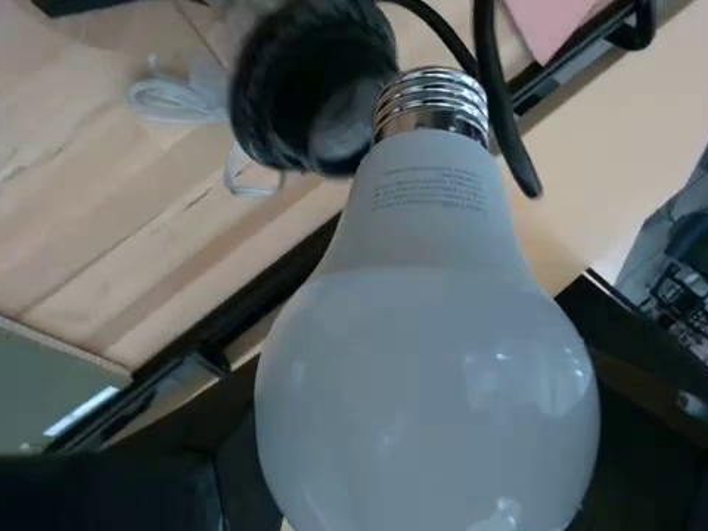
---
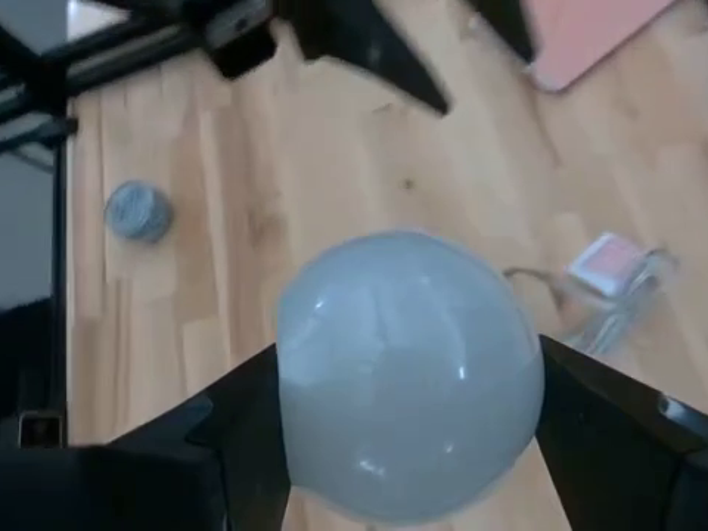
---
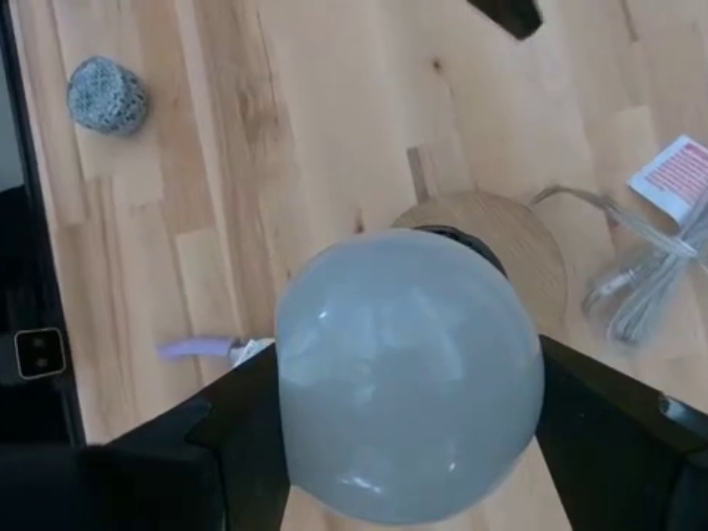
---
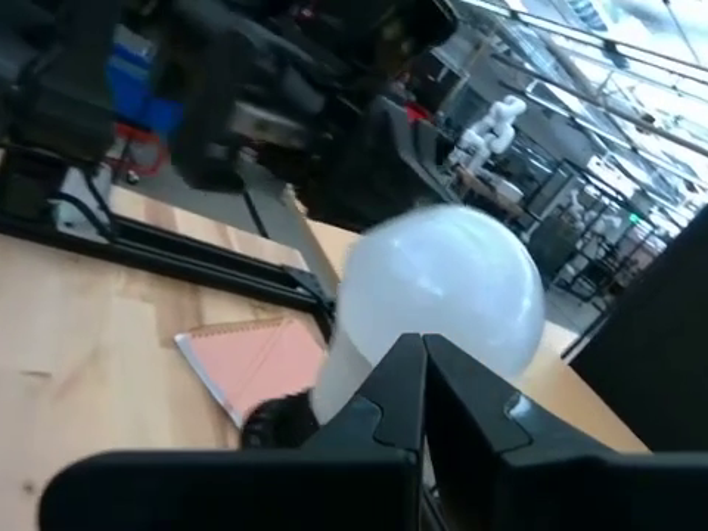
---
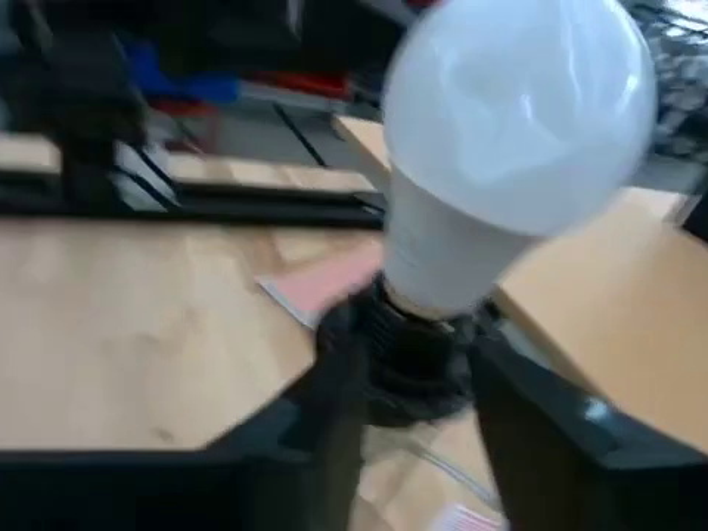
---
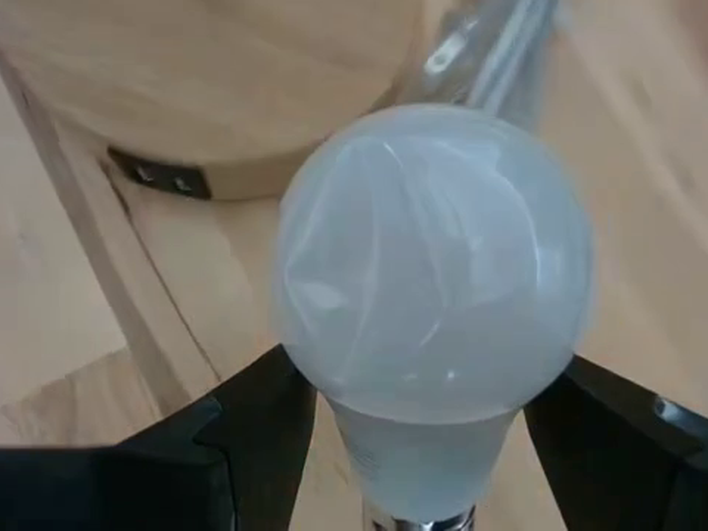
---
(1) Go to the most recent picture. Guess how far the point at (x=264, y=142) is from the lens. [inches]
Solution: 6.0 in from the camera.
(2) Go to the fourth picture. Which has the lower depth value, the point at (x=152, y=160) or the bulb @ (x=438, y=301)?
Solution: The closer one is the bulb @ (x=438, y=301).
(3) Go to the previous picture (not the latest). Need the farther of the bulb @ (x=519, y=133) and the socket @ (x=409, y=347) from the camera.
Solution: The socket is farther.
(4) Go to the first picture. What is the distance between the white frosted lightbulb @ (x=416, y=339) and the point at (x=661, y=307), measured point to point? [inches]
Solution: Close to 214.1 in.
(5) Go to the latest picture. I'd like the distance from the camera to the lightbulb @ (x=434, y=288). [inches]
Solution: 2.9 in, roughly.
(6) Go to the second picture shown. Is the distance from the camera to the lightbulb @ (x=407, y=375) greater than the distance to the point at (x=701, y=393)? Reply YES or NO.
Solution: NO
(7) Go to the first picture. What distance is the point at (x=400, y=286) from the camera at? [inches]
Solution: The point at (x=400, y=286) sits about 2.5 in away.
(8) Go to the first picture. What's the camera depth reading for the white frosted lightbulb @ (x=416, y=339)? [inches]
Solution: Roughly 2.4 in from the viewpoint.
